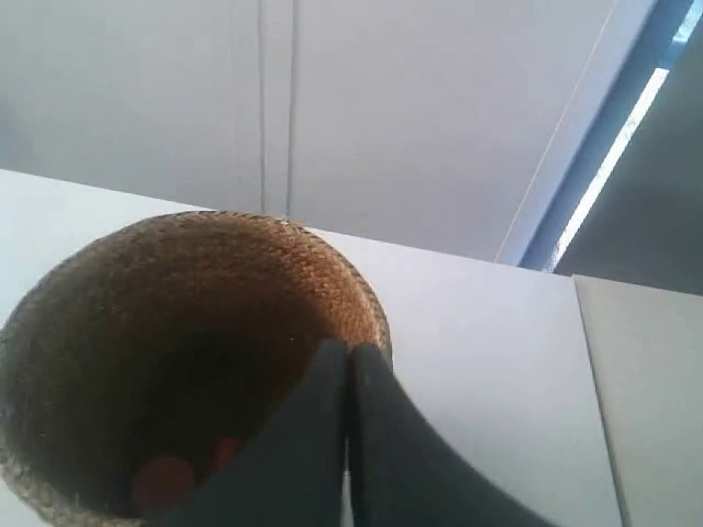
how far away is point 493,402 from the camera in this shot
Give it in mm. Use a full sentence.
Point 493,402 appears at a camera distance of 625mm.

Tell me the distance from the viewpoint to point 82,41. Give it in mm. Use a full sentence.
From the viewpoint of this photo, point 82,41 is 939mm away.

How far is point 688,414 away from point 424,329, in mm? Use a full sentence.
The distance from point 688,414 to point 424,329 is 315mm.

